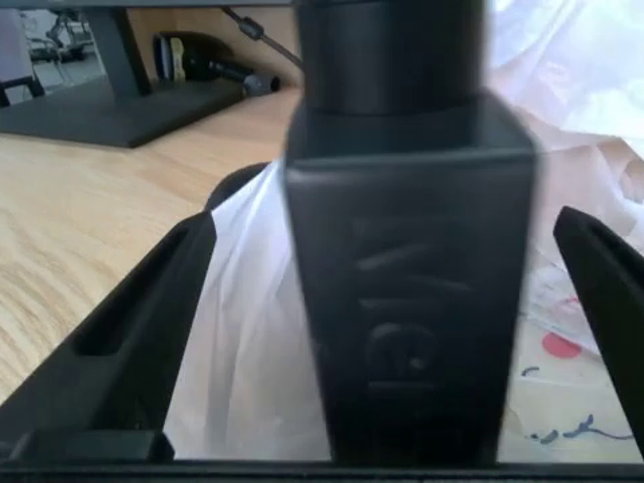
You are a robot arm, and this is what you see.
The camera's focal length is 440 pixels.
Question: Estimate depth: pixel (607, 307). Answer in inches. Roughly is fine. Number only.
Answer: 4

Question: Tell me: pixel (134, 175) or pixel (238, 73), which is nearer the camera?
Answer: pixel (134, 175)

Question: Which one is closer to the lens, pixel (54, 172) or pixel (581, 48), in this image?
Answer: pixel (581, 48)

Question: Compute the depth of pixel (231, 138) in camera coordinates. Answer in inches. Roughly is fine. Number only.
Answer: 15

